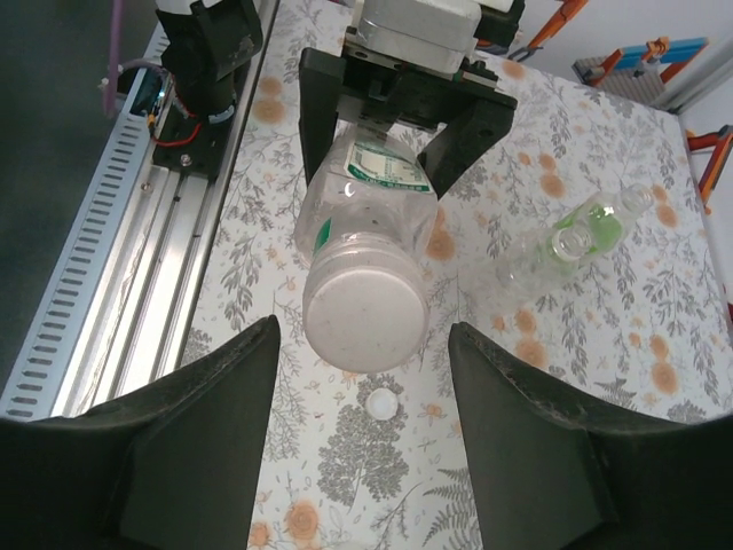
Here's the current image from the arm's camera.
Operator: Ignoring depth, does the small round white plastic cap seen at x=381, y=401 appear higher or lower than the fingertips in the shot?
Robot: lower
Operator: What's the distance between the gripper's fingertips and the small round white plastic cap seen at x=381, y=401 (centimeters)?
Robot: 33.0 centimetres
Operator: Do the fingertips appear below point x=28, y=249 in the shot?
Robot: yes
